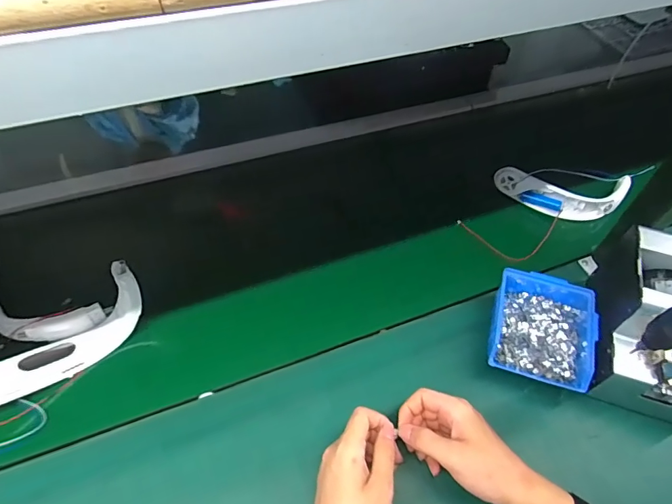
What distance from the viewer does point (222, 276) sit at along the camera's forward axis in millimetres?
1558

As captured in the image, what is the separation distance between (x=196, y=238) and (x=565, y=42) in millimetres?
1340

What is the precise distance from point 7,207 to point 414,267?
1102mm

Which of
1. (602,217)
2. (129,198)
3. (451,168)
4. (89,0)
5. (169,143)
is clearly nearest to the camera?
(89,0)

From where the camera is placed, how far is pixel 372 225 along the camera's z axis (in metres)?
1.441

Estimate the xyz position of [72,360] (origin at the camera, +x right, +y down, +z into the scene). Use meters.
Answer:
(-0.326, 0.136, 0.572)

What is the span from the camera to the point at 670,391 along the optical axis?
46.0cm

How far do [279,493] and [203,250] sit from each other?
1.142 m

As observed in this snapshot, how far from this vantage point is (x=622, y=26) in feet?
3.707

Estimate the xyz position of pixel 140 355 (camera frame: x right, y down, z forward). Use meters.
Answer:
(-0.261, 0.139, 0.607)

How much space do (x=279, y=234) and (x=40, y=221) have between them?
2.193ft

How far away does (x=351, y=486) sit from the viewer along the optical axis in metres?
0.398

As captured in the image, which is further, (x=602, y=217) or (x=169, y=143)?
(x=169, y=143)

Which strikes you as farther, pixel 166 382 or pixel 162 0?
pixel 166 382

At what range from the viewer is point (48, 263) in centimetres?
129.3

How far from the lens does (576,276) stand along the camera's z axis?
26.02 inches

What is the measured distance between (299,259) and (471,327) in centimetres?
101.8

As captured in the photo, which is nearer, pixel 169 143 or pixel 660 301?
pixel 660 301

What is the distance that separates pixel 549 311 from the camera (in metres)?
0.568

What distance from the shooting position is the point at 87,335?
588 mm

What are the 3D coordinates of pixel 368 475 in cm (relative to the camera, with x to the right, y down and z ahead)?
(3.2, 21.3, 40.8)

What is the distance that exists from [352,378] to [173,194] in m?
1.064

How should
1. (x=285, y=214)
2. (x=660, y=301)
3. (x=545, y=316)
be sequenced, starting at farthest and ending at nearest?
1. (x=285, y=214)
2. (x=545, y=316)
3. (x=660, y=301)
